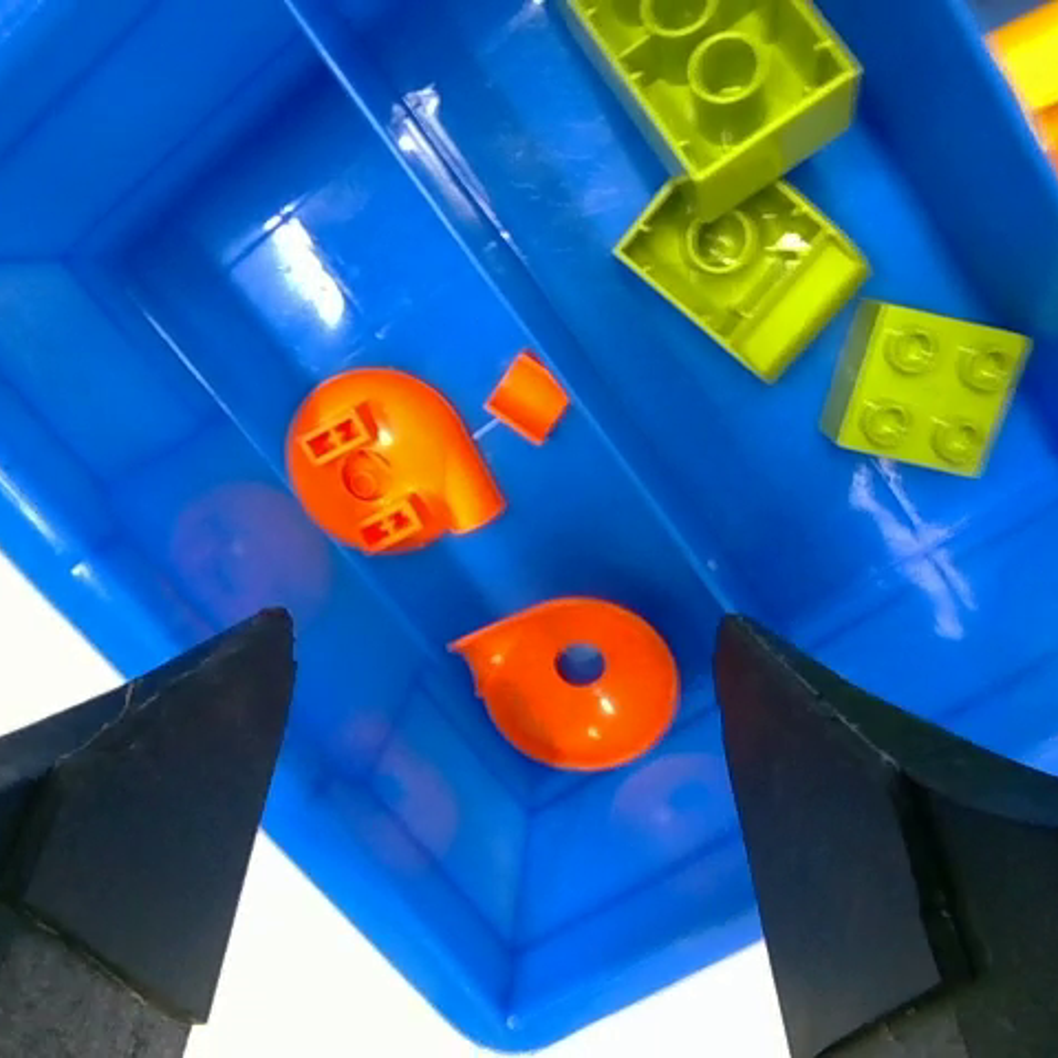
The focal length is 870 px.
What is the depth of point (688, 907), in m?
0.165
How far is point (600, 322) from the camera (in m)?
0.205
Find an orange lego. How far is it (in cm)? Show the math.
Pixel: (389, 472)
Endpoints: (336, 377), (424, 542)
Size in pixels = √((424 − 336)² + (542 − 377)²) = 187 px
Physical size ≈ 4.5 cm
Distance = focal length × physical size / size in pixels = 870 × 4.5 / 187 = 20.9 cm
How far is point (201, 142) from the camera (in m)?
0.186
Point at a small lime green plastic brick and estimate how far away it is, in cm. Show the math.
Pixel: (922, 384)
Endpoints: (838, 367), (1006, 409)
Size in pixels = √((1006 − 838)² + (409 − 367)²) = 173 px
Physical size ≈ 3.6 cm
Distance = focal length × physical size / size in pixels = 870 × 3.6 / 173 = 18.1 cm
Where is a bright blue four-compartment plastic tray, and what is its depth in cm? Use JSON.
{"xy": [109, 225], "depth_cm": 19.1}
